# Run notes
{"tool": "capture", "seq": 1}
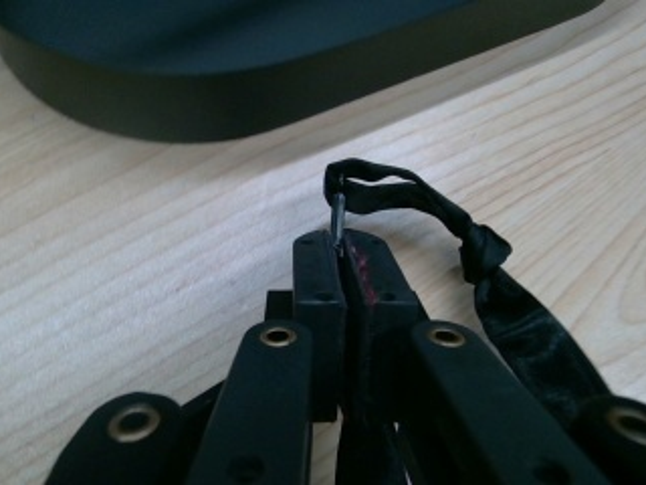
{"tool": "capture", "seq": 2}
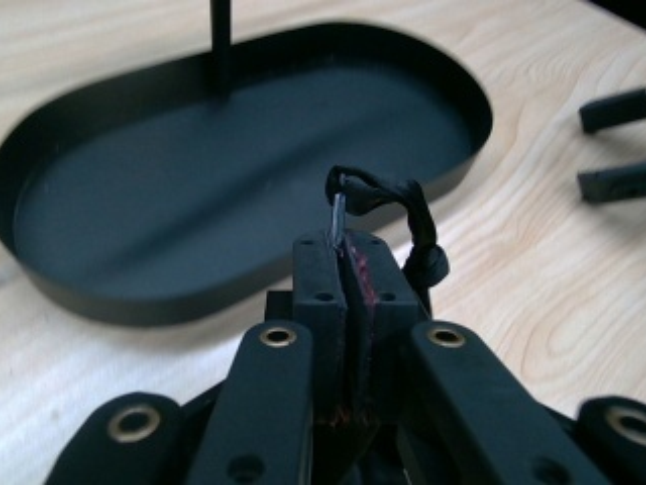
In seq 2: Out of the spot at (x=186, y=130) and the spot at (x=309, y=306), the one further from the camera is the spot at (x=186, y=130).
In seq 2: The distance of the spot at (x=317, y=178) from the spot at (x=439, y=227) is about 8 cm.
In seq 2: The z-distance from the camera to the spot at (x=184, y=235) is 23 cm.
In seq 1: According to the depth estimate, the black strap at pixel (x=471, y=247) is 11 cm from the camera.
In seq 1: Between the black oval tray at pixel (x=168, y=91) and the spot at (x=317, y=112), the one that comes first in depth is the black oval tray at pixel (x=168, y=91).
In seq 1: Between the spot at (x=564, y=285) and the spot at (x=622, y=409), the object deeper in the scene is the spot at (x=564, y=285).
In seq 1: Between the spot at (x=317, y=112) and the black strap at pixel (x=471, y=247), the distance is 7 cm.
